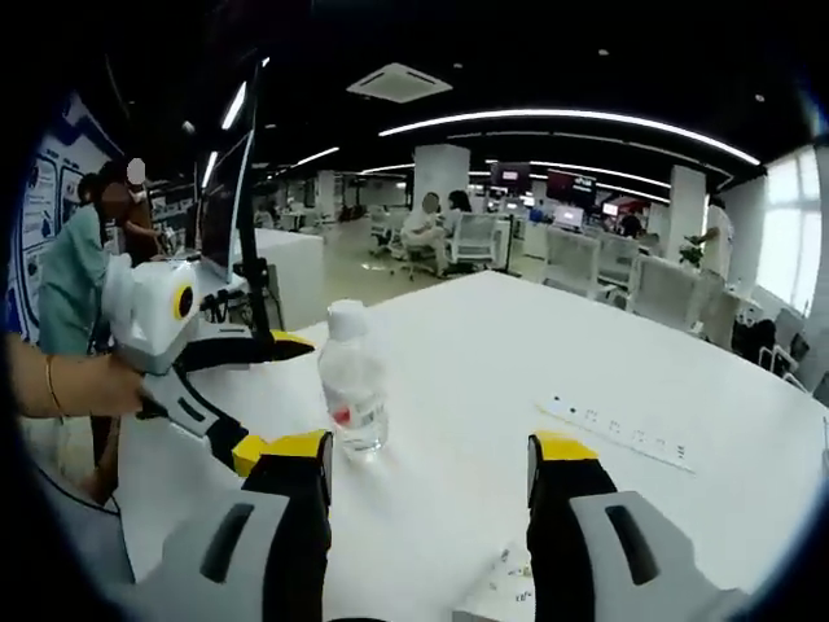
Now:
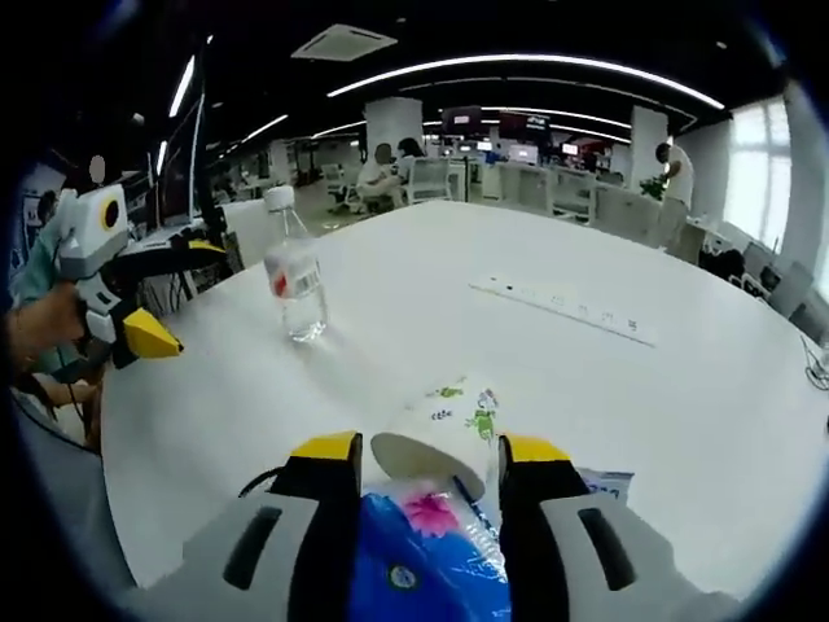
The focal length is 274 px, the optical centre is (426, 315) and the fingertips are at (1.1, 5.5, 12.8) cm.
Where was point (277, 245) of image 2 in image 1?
[346, 385]
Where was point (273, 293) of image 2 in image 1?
[332, 419]
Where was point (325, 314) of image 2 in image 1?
[385, 434]
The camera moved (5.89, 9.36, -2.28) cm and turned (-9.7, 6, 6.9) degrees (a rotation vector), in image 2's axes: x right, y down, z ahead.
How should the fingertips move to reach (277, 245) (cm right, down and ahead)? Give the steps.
Match in image 1: (346, 385)
Lens distortion: too large to triangulate
Estimated depth ≈ 23.5 cm
Right of the camera ≈ -14.7 cm
Down from the camera ≈ -6.9 cm
From the fingertips = (right, down, depth) − fingertips = (-14.7, -6.9, 23.5) − (1.1, 5.5, 12.8) = (-15.8, -12.4, 10.7) cm
Between the fingers? no
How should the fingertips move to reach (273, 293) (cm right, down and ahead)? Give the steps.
Match in image 1: (332, 419)
Lens distortion: too large to triangulate
Estimated depth ≈ 26.8 cm
Right of the camera ≈ -16.9 cm
Down from the camera ≈ -2.5 cm
From the fingertips = (right, down, depth) − fingertips = (-16.9, -2.5, 26.8) − (1.1, 5.5, 12.8) = (-18.0, -8.0, 14.0) cm
Between the fingers? no
